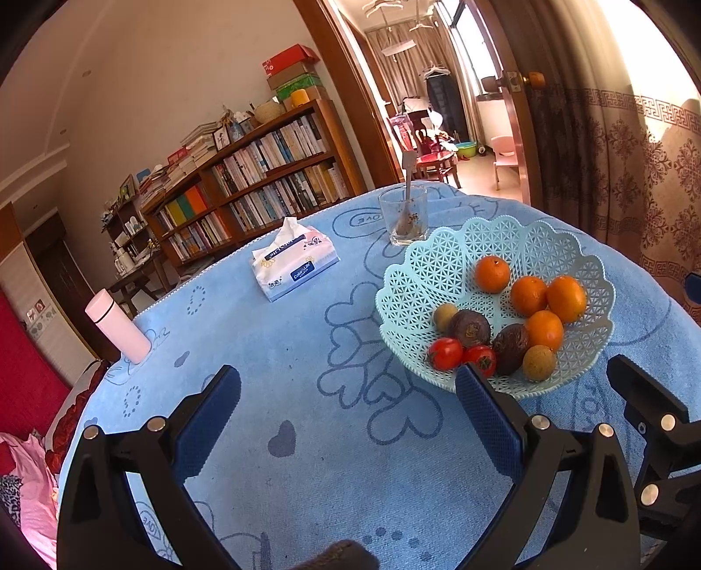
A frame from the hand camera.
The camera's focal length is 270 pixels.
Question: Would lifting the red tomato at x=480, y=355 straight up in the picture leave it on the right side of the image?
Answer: yes

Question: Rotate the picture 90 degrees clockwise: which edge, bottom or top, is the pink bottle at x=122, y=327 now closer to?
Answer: top

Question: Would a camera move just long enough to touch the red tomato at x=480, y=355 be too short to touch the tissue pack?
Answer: yes

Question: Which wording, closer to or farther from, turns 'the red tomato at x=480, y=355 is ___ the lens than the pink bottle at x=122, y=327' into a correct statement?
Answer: closer to

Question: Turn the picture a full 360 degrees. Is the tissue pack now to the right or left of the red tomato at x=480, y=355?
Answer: left

